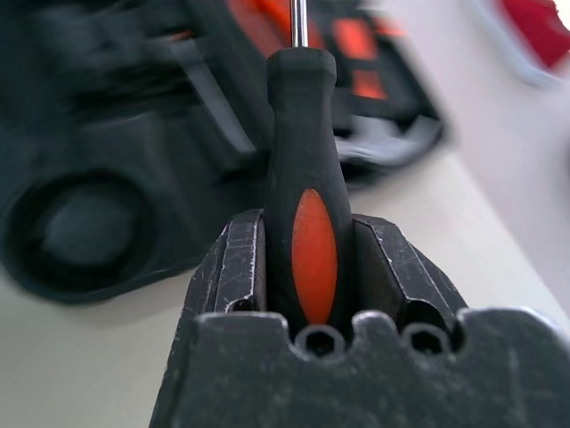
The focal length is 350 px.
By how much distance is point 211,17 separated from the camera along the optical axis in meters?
0.227

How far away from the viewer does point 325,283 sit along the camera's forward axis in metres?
0.075

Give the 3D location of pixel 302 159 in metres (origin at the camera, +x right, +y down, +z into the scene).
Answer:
(0.005, -0.012, 0.083)

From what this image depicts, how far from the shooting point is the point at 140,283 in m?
0.138

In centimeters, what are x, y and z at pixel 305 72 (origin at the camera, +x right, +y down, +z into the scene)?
(0.6, -3.5, 8.9)

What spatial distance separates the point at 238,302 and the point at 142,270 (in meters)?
0.098

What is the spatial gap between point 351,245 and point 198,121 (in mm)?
149

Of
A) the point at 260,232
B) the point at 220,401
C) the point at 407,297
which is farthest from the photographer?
the point at 260,232

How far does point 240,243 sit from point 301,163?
25 millimetres

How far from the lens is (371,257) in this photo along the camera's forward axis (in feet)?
0.234

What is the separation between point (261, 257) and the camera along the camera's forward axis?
70mm

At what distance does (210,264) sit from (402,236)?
40 mm

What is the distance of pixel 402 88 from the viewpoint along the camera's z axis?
0.281m

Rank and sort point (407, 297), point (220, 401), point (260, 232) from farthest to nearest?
point (260, 232) → point (407, 297) → point (220, 401)

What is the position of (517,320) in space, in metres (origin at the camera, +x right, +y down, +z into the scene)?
(0.031, 0.015, 0.047)

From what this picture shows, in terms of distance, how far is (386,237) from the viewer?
7.3cm

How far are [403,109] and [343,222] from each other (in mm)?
222

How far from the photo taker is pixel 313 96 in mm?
89

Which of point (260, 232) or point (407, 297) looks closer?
point (407, 297)

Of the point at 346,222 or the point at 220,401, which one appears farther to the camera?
the point at 346,222

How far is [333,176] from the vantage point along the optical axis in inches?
3.30

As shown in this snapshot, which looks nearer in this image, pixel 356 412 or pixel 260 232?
pixel 356 412

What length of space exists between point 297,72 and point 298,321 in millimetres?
60
